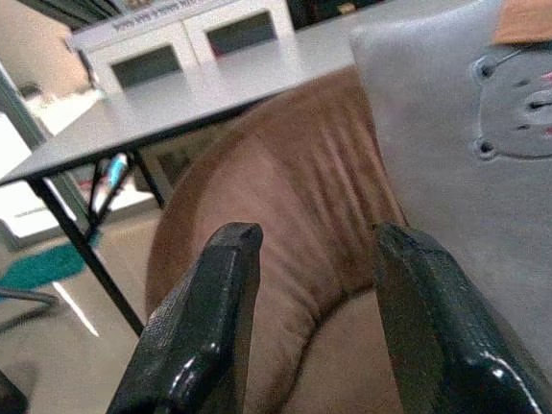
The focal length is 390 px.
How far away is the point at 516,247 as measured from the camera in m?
0.329

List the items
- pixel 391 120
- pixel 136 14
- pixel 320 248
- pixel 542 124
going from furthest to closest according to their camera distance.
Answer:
pixel 136 14
pixel 320 248
pixel 391 120
pixel 542 124

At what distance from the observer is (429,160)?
348mm

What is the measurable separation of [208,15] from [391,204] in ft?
3.181

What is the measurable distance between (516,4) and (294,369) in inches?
21.08

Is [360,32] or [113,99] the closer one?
[360,32]

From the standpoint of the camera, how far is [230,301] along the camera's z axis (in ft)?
0.214

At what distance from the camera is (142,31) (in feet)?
4.210

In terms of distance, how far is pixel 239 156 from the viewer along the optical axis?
24.99 inches

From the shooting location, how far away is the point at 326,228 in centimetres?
65.7

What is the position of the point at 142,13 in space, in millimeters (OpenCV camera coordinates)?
(-433, -627, 1258)

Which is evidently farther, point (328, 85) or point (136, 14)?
point (136, 14)

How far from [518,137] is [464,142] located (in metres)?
0.041

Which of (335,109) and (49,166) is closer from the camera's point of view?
(335,109)

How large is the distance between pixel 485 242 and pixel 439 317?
328 mm

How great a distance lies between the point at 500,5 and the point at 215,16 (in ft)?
3.852

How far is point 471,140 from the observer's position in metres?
0.306

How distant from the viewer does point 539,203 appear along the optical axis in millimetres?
296

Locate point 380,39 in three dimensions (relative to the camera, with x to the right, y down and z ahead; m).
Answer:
(0.097, -0.154, 0.353)

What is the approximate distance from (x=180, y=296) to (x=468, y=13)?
321mm

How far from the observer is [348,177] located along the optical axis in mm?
655

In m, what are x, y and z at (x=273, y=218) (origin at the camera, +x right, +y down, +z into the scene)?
(-0.004, 0.019, 0.616)

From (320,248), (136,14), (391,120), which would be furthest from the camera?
(136,14)
